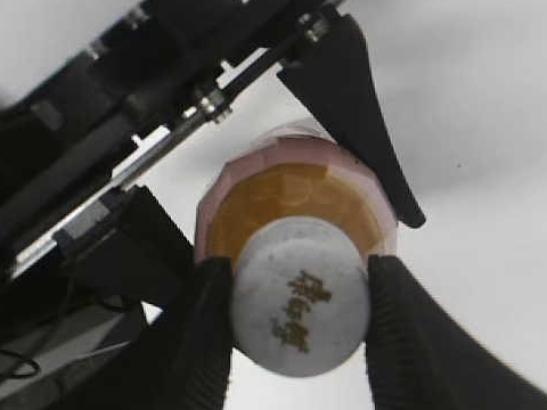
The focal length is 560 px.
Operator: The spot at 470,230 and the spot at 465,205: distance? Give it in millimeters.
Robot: 16 millimeters.
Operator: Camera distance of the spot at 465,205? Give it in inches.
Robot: 13.0 inches.
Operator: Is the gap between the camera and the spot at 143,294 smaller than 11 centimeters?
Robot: No.
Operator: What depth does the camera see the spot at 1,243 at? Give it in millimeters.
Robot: 170 millimeters.
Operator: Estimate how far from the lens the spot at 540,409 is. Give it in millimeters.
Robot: 67 millimeters.
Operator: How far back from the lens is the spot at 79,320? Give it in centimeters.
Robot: 81.0 centimeters.
